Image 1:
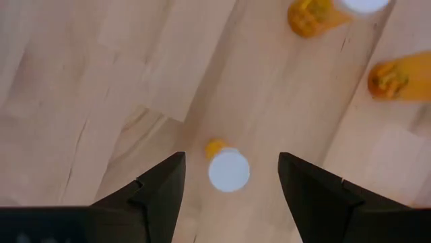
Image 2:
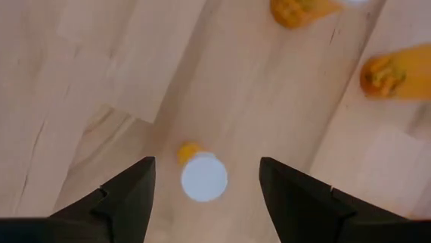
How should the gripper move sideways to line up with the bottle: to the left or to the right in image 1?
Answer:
right
